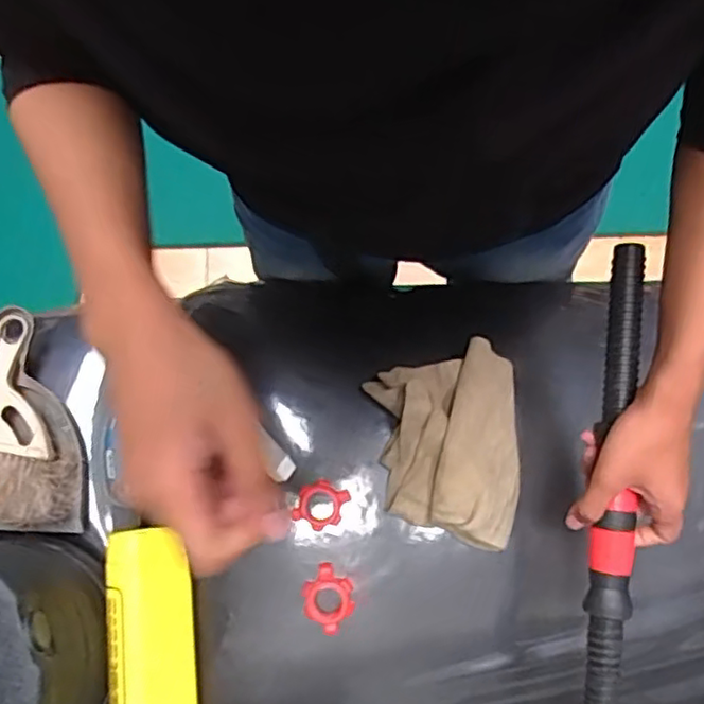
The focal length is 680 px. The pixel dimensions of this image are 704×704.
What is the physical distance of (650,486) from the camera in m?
0.455

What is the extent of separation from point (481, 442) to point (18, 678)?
1.195 feet

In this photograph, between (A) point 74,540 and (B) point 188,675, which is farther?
(A) point 74,540

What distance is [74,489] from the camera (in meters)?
0.580

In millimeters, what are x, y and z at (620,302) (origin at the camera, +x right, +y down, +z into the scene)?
(196, -36, 493)

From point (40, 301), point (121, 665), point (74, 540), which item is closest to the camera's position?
point (121, 665)

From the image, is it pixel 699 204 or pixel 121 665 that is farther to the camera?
pixel 121 665

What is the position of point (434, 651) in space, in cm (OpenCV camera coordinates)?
(7.9, 28.9, 65.3)

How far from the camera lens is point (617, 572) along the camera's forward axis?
18.53 inches

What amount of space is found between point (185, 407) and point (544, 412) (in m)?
0.427

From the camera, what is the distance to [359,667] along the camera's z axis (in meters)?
0.651

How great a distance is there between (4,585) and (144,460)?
22.3cm

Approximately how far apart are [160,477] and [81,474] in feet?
1.148

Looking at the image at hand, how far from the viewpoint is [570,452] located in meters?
0.614

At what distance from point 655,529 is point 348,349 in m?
0.313

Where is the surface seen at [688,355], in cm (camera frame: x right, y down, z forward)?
(21.2, 0.2, 42.6)

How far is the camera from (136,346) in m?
0.305

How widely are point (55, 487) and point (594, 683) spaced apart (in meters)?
0.447

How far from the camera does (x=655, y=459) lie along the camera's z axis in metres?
0.447

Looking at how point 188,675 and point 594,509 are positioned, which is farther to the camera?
point 188,675

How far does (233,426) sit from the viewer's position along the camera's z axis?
29.7cm

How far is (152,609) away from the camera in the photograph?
53.3 centimetres

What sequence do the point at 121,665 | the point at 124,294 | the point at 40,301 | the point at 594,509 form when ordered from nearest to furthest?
the point at 124,294 → the point at 594,509 → the point at 121,665 → the point at 40,301
